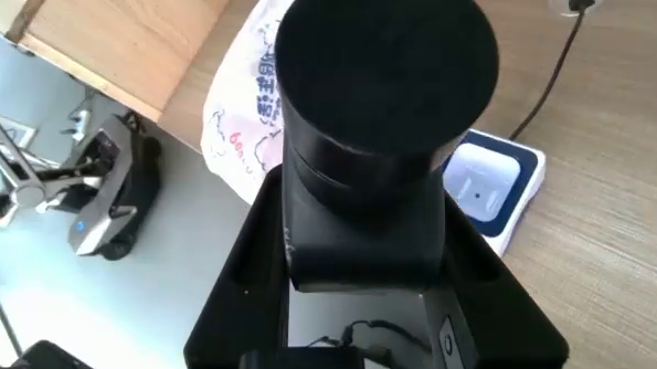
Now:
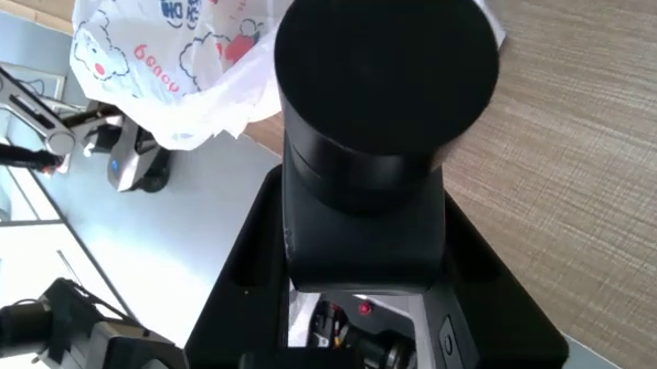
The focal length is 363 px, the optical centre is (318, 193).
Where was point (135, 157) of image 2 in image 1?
[106, 220]
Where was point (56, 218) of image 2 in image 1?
out of view
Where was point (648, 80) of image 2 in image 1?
[645, 223]
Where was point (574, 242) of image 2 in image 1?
[606, 336]
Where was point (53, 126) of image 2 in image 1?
[27, 178]
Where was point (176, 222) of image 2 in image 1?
[132, 295]
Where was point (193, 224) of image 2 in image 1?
[153, 299]
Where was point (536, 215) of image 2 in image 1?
[573, 313]
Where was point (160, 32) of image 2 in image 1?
[250, 126]
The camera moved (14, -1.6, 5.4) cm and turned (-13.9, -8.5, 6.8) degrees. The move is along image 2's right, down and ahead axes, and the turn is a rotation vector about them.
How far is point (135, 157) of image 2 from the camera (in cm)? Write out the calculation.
Match in image 1: (106, 220)
Lens distortion: small
Corrected for the turn = (106, 220) rotated by (13.9, 8.5, -6.8) degrees = (172, 153)
Disparity in x = 172 − 135 = 37 px
Pixels from centre = 172 − 318 = -146 px
Depth = (focal length × move right − pixels from centre × move ahead) / disparity = (363 × 14 − (-146) × 5.4) / 37 = (5082 − (-788.4)) / 37 = 5870.4 / 37 = 158.7 cm
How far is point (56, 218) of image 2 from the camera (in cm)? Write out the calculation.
Match in image 1: out of view, so can't triangulate
Depth ≈ 272.7 cm
